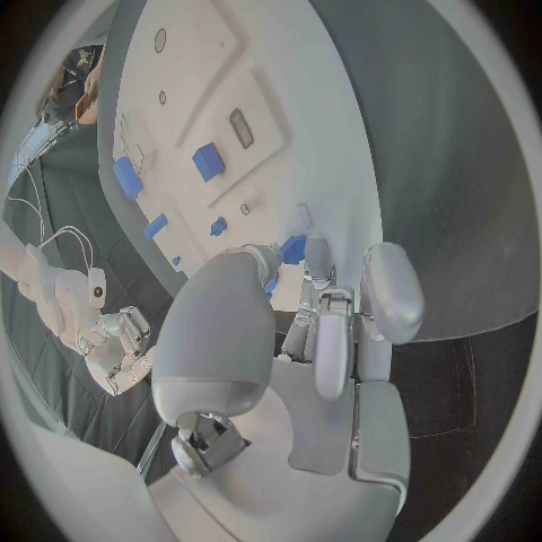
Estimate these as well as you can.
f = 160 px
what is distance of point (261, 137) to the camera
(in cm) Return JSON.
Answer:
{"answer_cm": 9.5}
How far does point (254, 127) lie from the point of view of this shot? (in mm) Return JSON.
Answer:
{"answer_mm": 92}
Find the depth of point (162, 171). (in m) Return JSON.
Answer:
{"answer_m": 0.163}
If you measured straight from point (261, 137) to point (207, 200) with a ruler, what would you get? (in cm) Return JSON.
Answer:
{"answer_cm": 9.2}
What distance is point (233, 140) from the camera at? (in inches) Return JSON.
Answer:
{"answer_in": 4.1}
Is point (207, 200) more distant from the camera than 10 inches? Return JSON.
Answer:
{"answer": false}
